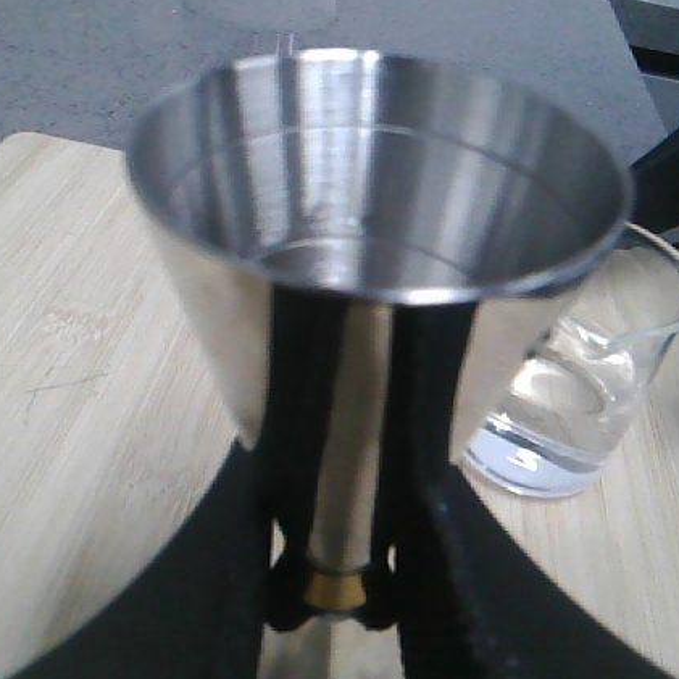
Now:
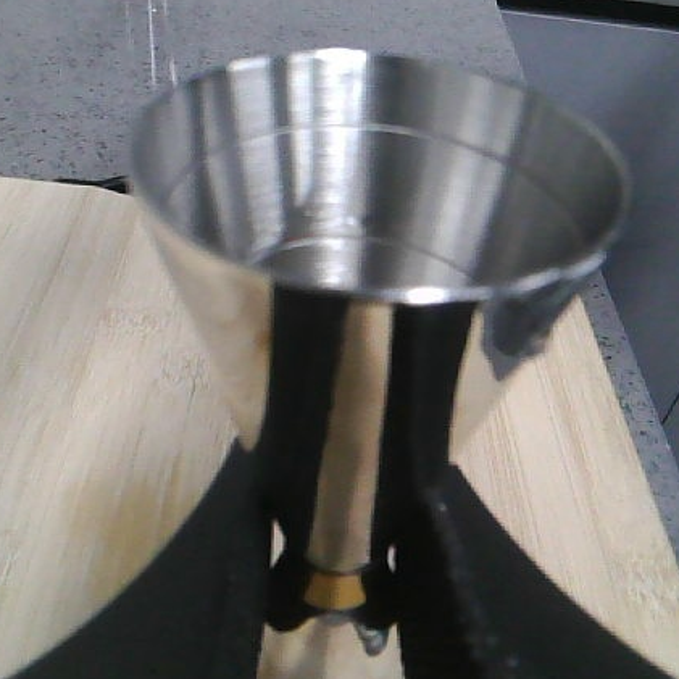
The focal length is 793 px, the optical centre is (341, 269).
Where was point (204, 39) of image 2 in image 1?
hidden
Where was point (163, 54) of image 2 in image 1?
hidden
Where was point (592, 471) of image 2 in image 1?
out of view
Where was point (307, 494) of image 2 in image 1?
on the gripper
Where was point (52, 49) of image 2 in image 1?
[213, 61]
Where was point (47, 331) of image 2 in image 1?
hidden
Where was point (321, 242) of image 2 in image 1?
moved
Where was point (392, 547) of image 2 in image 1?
on the gripper
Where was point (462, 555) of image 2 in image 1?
on the gripper
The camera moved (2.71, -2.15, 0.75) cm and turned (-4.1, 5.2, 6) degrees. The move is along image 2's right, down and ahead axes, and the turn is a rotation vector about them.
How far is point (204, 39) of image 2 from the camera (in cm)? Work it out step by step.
In image 1: hidden, so can't triangulate
Depth by eye ≈ 45.3 cm
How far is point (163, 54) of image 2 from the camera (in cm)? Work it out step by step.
In image 1: hidden, so can't triangulate
Depth by eye ≈ 43.2 cm
